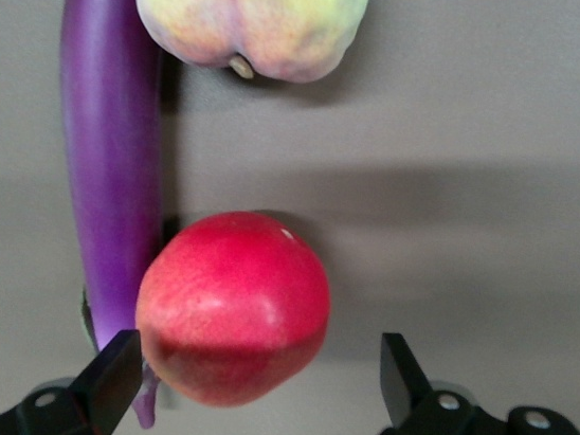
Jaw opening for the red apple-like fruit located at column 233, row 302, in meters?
Probably around 0.078 meters.
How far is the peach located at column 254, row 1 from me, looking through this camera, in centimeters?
12.1 centimeters from the camera.
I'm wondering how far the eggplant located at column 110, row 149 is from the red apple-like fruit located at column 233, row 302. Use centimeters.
Looks like 8.1 centimeters.
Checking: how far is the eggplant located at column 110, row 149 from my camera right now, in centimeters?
16.8 centimeters from the camera.
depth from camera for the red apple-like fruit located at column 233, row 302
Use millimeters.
About 147 millimeters.
